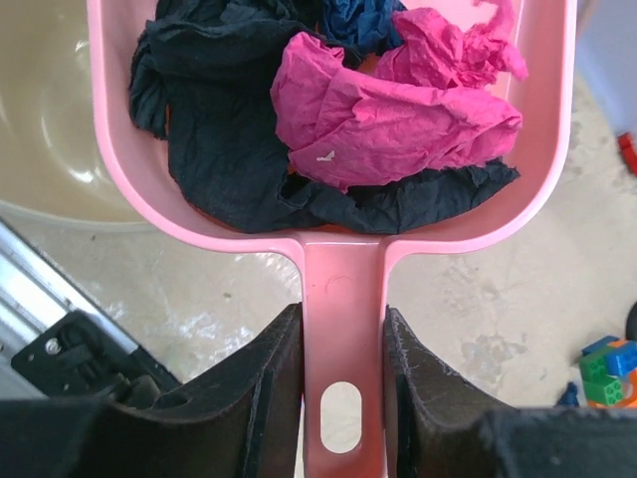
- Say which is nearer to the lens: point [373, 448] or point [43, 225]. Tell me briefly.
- That's point [373, 448].
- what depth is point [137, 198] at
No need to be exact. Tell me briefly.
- Estimated at 5 in.
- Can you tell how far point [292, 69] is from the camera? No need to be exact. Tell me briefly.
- About 4 in.
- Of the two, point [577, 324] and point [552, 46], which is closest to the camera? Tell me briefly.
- It looks like point [552, 46] is nearer.
